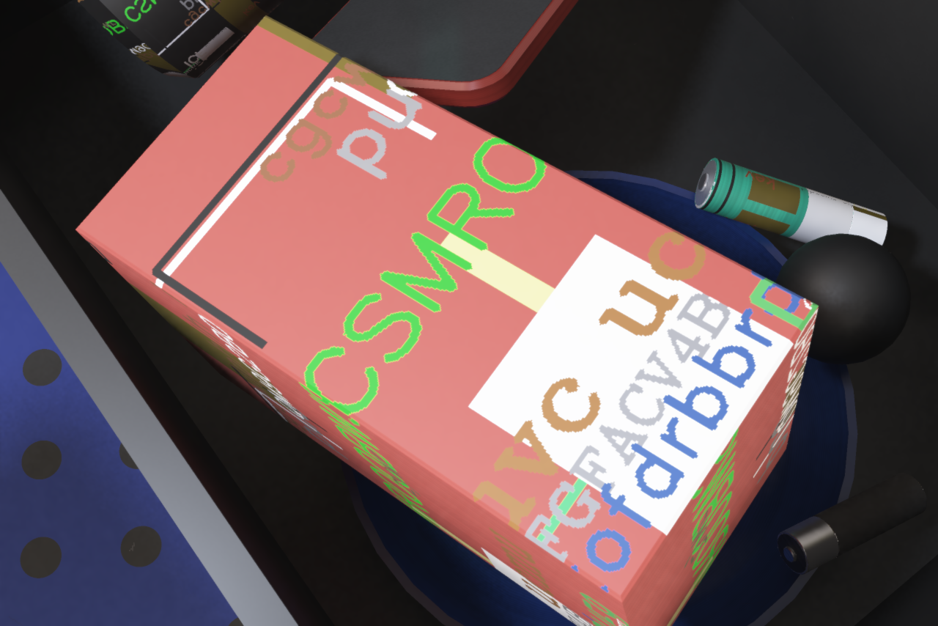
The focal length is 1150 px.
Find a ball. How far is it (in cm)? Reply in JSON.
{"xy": [849, 296], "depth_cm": 35.4}
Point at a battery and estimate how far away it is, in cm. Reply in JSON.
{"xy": [782, 205], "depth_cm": 39.3}
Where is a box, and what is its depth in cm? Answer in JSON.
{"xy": [464, 325], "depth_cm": 23.0}
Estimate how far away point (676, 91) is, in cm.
47.0
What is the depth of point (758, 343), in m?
0.218
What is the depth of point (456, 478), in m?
0.217
